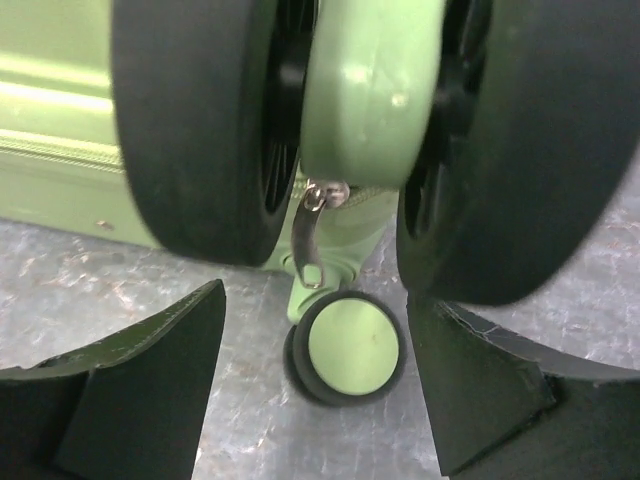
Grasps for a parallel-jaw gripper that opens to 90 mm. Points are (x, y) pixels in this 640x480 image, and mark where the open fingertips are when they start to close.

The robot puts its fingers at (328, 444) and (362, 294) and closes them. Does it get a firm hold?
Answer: No

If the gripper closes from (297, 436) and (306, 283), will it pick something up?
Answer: No

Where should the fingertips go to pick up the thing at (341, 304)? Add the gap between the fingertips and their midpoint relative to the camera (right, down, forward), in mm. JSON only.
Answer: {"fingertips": [[273, 386], [414, 341]], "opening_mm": 80, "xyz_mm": [14, 65, 208]}

